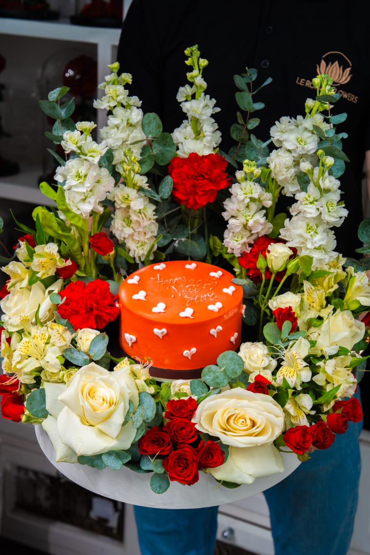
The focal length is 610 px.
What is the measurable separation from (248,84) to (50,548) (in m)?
1.55

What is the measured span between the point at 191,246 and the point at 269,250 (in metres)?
0.14

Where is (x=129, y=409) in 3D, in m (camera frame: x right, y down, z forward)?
(-0.06, 0.13, 0.62)

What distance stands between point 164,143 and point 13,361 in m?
0.36

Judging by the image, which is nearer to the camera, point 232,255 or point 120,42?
point 232,255

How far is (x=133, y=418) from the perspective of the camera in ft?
2.04

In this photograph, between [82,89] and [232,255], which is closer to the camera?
[232,255]

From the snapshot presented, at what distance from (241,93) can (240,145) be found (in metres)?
0.08

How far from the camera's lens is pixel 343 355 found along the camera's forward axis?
2.28 ft

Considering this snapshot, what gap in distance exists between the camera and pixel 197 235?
92 centimetres

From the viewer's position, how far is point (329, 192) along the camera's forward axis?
2.41 ft

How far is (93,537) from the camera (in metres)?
1.87

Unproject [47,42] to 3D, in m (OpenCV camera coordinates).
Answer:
(-0.43, -0.74, 1.92)

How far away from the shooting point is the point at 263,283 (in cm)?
80

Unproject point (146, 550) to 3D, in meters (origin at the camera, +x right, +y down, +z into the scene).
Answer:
(-0.06, 0.46, 1.03)

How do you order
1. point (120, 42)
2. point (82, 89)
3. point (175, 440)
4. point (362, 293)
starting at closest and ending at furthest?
point (175, 440), point (362, 293), point (120, 42), point (82, 89)

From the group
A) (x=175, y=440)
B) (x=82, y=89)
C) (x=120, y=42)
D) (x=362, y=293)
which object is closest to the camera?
(x=175, y=440)

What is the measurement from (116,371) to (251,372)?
16 centimetres

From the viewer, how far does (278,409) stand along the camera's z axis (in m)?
0.64

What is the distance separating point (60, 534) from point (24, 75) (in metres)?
1.45

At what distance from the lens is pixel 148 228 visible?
2.80 feet

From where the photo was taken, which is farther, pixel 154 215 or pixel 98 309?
pixel 154 215

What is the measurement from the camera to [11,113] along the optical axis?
1934 millimetres
